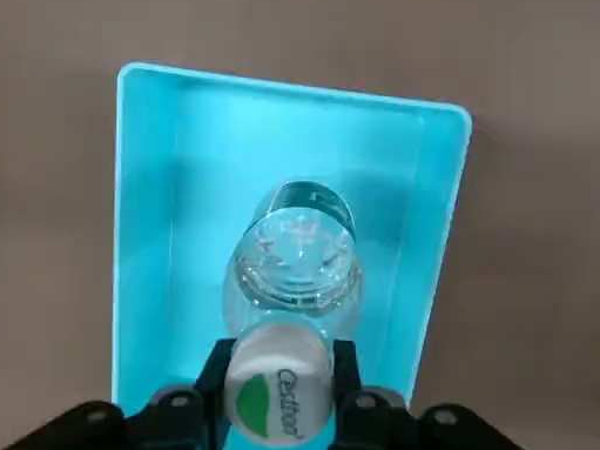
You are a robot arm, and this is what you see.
1. Say how much deeper the blue tray @ <145, 234> sits than pixel <39, 431>.
Depth difference is 11.0 inches.
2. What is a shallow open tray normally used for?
It is used to hold or carry things and keep them together.
3. What distance is pixel <110, 86> from the camera at?
I'd estimate 16.0 inches.
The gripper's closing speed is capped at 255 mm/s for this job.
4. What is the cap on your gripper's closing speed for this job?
The closing speed is capped at 255 mm/s.
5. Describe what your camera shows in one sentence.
Two black gripper fingers are on either side of a white lid with a green leaf-like mark, with a clear bottle or jar beneath it, over a bright blue tray on a brown surface.
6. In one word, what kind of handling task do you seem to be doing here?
Grasping
7. Camera distance of pixel <311, 28>?
It's roughly 15.1 inches from the lens.
